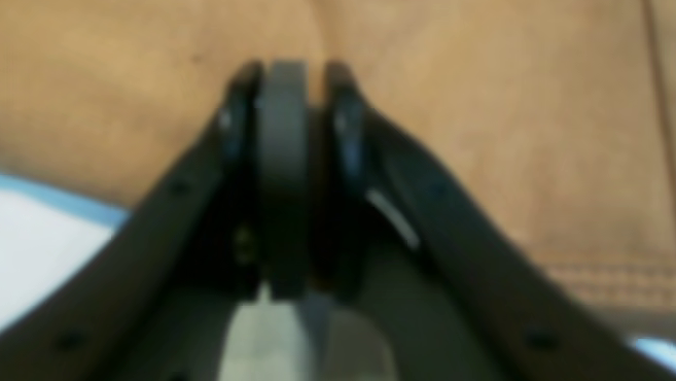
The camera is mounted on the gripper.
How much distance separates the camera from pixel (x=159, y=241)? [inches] 2.9 inches.
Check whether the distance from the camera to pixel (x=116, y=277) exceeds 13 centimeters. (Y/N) N.
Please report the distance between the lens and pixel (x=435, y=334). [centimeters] 7.1 centimeters.
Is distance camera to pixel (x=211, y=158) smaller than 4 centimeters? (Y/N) N.
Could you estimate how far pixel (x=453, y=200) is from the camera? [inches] 3.2 inches.
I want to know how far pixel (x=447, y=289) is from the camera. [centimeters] 6.8 centimeters.
